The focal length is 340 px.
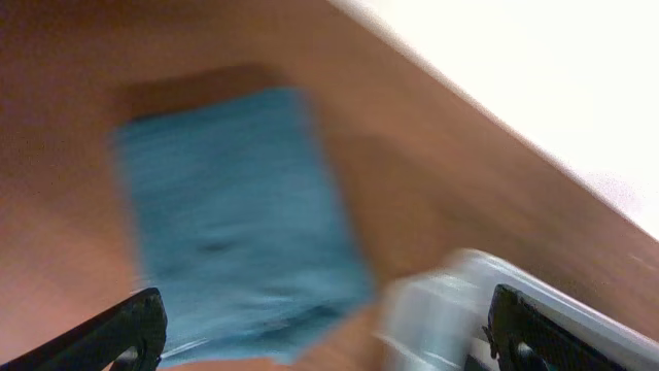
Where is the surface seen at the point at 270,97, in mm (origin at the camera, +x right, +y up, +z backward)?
(-61, 89, -335)

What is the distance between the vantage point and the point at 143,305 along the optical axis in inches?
3.33

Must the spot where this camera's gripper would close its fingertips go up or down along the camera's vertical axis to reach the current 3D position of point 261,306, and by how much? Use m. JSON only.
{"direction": "down", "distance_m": 0.064}

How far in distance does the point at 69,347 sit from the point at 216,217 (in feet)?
0.73

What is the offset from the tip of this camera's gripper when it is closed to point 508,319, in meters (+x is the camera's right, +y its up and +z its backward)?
(0.047, -0.001, 0.009)

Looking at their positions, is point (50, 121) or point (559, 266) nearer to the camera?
point (50, 121)

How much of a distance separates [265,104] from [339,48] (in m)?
0.16

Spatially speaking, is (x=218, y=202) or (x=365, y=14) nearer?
(x=218, y=202)

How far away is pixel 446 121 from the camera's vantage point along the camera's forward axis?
1.478 ft

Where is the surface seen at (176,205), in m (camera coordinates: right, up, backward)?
(-0.127, -0.016, -0.275)

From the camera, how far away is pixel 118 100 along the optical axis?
33.8cm

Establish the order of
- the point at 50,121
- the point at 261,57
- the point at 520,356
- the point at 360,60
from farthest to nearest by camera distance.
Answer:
the point at 360,60 > the point at 261,57 > the point at 50,121 > the point at 520,356

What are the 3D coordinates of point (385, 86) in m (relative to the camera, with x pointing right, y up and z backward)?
(0.072, 0.131, -0.437)

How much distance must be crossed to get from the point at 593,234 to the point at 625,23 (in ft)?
0.94

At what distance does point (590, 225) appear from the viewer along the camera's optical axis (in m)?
0.48

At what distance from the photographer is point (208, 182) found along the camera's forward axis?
286 millimetres

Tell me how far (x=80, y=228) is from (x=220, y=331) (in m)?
0.17

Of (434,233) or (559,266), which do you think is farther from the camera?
(559,266)

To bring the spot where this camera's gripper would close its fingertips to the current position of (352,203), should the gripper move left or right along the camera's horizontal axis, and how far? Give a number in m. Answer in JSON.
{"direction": "right", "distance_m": 0.026}

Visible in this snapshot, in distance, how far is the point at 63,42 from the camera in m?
0.34

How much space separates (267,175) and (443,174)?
236 millimetres

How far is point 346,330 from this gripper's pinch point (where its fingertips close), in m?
0.27

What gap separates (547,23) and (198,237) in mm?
424

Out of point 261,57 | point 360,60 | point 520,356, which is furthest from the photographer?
point 360,60

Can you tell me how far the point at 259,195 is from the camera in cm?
29.8

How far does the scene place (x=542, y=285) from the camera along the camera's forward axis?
1.394ft

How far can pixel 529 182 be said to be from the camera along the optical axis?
46.5 cm
